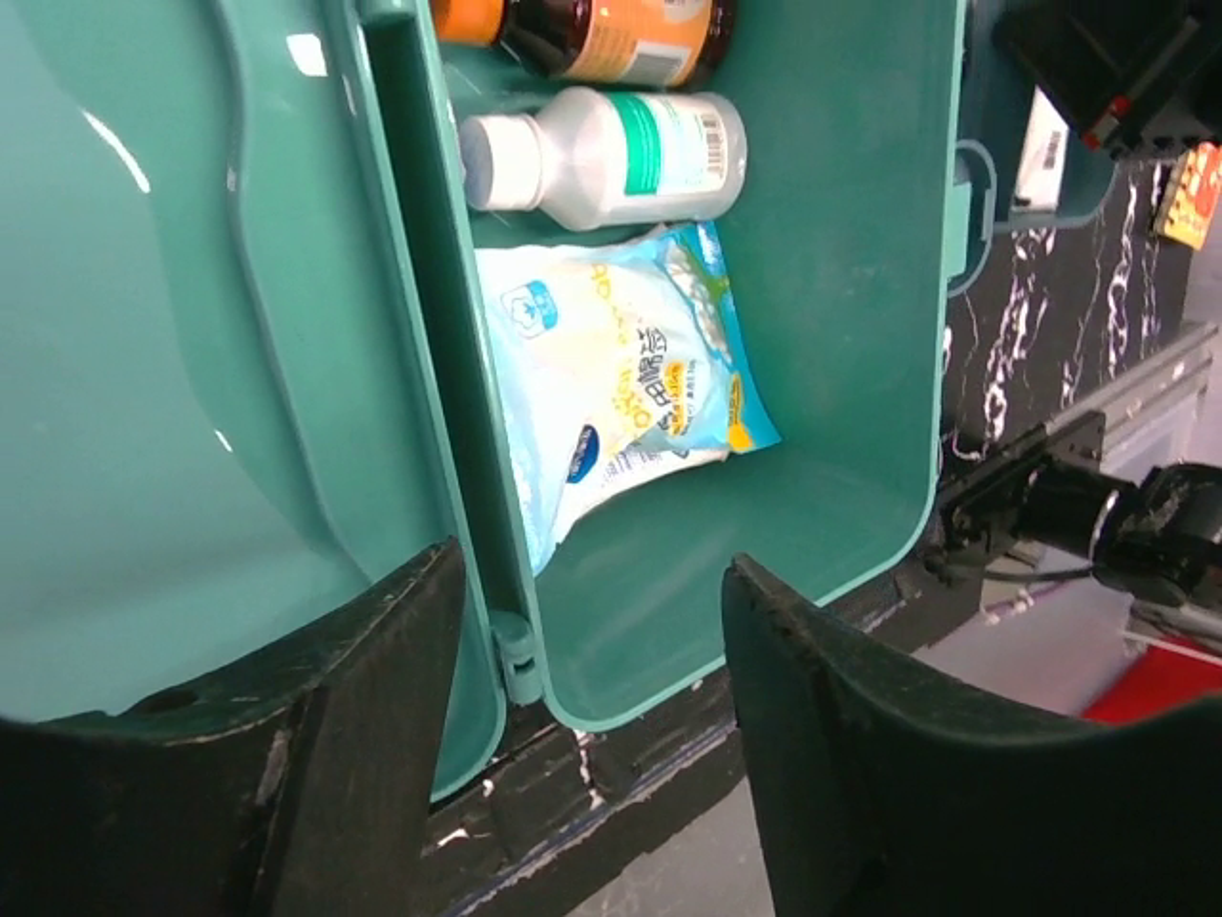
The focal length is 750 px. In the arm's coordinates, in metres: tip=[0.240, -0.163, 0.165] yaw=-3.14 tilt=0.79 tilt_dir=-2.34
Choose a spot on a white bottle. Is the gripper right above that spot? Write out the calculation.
White bottle: at (617, 157)
Spot straight below the gripper: (530, 520)
Offset right in the image ~ 0.078 m
Offset up in the image ~ 0.080 m
Image right, in the arm's axes = (cos(yaw), sin(yaw)) = (cos(-3.14), sin(-3.14)) = (-1.000, -0.002)
Image up, in the arm's axes = (-sin(yaw), cos(yaw)) = (0.002, -1.000)
Move = offset right * image right + offset up * image up = 0.078 * (-1.000, -0.002) + 0.080 * (0.002, -1.000) = (-0.078, -0.080) m
Goal = tip + move = (0.240, -0.163) + (-0.078, -0.080) = (0.162, -0.243) m
Length of the move = sqrt((-0.078)**2 + (-0.080)**2) = 0.112 m
Lined up (within 0.02 m)? 0.112 >= 0.02, so no
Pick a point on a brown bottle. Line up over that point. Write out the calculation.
Brown bottle: at (638, 42)
Spot straight below the gripper: (530, 520)
Offset right in the image ~ 0.088 m
Offset up in the image ~ 0.115 m
Image right, in the arm's axes = (cos(yaw), sin(yaw)) = (cos(-3.14), sin(-3.14)) = (-1.000, -0.002)
Image up, in the arm's axes = (-sin(yaw), cos(yaw)) = (0.002, -1.000)
Move = offset right * image right + offset up * image up = 0.088 * (-1.000, -0.002) + 0.115 * (0.002, -1.000) = (-0.088, -0.115) m
Goal = tip + move = (0.240, -0.163) + (-0.088, -0.115) = (0.152, -0.278) m
Length of the move = sqrt((-0.088)**2 + (-0.115)**2) = 0.145 m
Lined up before moving (within 0.02 m)? 0.145 >= 0.02, so no
